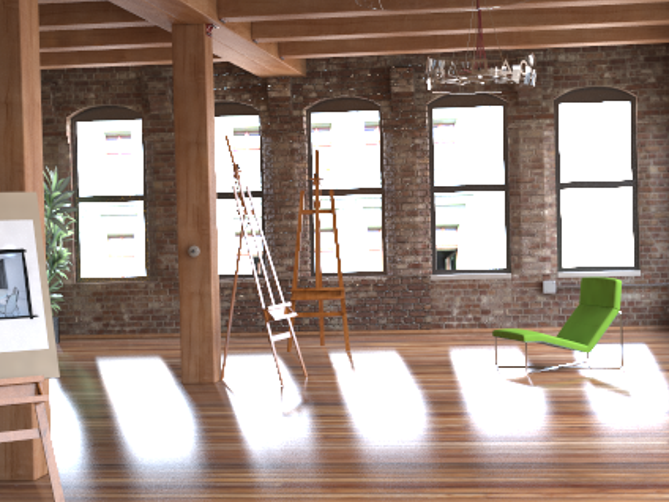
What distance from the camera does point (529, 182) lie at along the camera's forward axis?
53.8 feet

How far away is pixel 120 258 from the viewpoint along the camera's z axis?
56.6 feet

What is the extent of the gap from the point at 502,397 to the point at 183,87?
12.6 feet

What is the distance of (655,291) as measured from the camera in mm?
16212

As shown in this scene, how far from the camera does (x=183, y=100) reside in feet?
39.3

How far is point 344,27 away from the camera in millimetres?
13230

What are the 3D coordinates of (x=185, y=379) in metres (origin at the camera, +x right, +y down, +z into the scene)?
(-1.28, 1.11, 12.04)

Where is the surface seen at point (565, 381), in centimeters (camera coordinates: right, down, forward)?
(190, 107, 1149)

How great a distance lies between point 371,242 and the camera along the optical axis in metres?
16.8

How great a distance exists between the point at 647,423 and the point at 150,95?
9.25 metres

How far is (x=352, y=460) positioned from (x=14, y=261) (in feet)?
7.61

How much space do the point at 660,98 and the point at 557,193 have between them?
63.1 inches

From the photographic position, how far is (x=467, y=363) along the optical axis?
13.0 meters

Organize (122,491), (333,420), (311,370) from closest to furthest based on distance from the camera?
(122,491) < (333,420) < (311,370)

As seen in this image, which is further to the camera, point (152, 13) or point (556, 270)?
point (556, 270)

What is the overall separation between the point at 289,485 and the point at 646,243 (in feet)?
32.2

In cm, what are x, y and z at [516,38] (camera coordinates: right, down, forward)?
(189, -220, 1446)

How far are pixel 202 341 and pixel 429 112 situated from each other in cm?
572

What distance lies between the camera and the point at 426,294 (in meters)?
16.6

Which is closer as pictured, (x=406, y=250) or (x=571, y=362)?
(x=571, y=362)

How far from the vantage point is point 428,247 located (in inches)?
654

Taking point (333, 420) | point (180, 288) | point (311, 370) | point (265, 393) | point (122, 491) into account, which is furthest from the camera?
point (311, 370)
